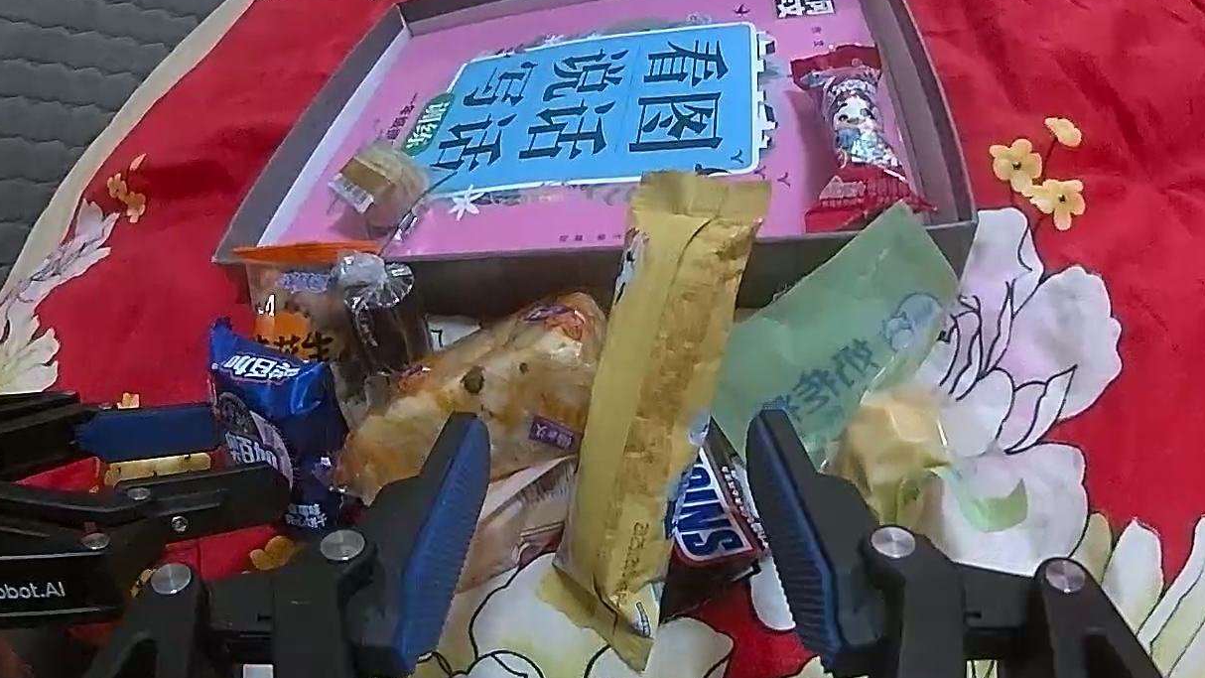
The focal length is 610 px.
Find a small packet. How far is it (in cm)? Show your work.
Position in the image: (692, 224)
Opposite edges: (591, 396), (707, 426)
Apparent size = √((707 − 591)² + (426 − 396)²) = 120 px
Real size ≈ 2.7 cm
Depth = focal length × real size ÷ apparent size = 610 × 2.7 ÷ 120 = 13.7 cm
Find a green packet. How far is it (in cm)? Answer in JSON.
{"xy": [864, 319], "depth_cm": 15.6}
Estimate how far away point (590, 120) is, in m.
0.268
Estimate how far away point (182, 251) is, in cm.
30.1
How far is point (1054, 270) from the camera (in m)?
0.163
